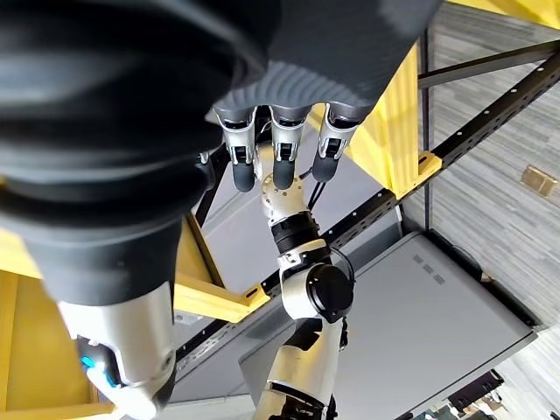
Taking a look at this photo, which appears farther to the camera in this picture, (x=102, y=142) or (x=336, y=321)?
(x=336, y=321)

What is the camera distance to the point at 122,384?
0.089 m

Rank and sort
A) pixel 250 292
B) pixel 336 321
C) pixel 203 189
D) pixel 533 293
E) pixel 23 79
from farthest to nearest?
pixel 533 293, pixel 250 292, pixel 336 321, pixel 203 189, pixel 23 79

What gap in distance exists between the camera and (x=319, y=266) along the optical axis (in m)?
0.390

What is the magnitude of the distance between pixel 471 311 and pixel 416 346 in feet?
1.205

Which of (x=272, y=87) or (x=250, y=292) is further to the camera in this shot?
(x=250, y=292)

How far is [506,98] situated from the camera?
1.708 ft

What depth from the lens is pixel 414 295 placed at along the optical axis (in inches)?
67.20

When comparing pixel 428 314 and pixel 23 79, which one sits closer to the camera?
pixel 23 79

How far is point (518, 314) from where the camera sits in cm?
156.3

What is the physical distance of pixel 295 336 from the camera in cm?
38.2

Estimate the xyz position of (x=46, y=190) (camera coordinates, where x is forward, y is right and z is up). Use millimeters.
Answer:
(50, -40, 6)

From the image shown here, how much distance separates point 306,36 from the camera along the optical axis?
67mm

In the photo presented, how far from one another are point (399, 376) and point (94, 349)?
6.115 feet

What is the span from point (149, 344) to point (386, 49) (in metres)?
0.110

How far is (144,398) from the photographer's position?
0.317ft

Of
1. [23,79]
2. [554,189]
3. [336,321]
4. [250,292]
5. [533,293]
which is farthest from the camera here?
[533,293]

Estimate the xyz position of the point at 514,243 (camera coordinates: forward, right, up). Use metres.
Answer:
(1.247, 1.116, -0.092)

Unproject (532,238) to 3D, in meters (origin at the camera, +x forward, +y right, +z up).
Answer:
(1.141, 1.101, -0.062)

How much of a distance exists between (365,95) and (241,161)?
0.103 metres

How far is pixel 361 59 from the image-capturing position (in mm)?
78

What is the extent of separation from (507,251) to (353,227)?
1259mm

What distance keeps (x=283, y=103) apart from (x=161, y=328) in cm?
8.3
